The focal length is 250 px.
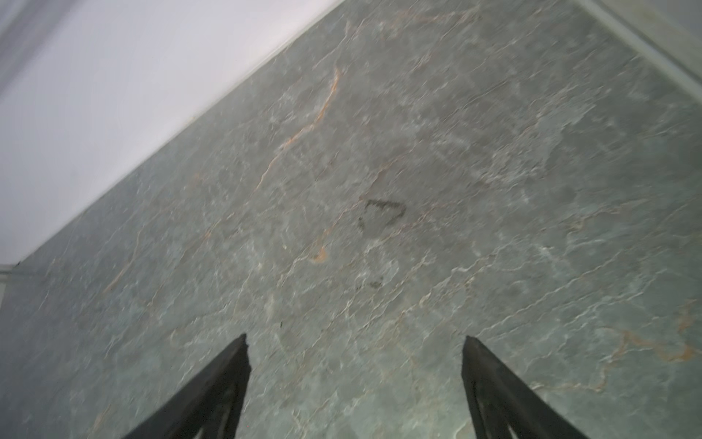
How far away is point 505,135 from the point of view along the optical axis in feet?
0.702

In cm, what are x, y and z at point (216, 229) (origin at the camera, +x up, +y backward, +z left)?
(-2.3, -32.9, 18.5)

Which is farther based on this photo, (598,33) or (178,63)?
(178,63)

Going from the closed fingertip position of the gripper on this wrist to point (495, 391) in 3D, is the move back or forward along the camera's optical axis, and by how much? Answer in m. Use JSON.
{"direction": "back", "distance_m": 0.026}

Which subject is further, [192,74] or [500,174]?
[192,74]

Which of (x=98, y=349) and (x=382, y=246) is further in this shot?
(x=98, y=349)

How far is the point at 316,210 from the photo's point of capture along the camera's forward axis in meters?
0.272

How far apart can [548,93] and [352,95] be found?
191 millimetres

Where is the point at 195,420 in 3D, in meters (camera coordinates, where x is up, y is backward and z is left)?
(-0.056, -0.071, 0.046)

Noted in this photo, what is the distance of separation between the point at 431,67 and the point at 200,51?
13.58 inches

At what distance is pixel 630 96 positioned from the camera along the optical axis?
18.6cm

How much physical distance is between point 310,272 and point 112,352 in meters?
0.341

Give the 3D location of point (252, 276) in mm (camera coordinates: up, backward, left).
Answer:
(-71, -284, 118)

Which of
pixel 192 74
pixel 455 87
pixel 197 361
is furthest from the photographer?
pixel 192 74

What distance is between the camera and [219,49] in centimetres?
37.9

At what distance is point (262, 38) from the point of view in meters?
0.382

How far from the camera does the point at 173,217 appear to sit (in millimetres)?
374

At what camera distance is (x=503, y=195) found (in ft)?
0.665

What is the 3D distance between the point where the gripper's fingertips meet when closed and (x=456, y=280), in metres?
0.135

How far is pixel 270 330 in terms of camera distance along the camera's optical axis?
0.845ft

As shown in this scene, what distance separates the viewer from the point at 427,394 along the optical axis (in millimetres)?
188

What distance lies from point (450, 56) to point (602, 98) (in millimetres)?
133

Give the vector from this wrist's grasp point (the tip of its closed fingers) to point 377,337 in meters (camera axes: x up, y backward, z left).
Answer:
(-0.052, -0.119, -0.021)

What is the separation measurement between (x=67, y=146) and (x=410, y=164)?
0.577m

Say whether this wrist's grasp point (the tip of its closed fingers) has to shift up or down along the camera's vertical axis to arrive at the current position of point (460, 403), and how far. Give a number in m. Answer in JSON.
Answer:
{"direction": "down", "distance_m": 0.081}

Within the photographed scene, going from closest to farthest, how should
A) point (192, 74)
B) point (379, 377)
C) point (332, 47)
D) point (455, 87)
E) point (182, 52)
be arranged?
point (379, 377) < point (455, 87) < point (332, 47) < point (182, 52) < point (192, 74)

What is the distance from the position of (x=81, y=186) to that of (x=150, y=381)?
0.420m
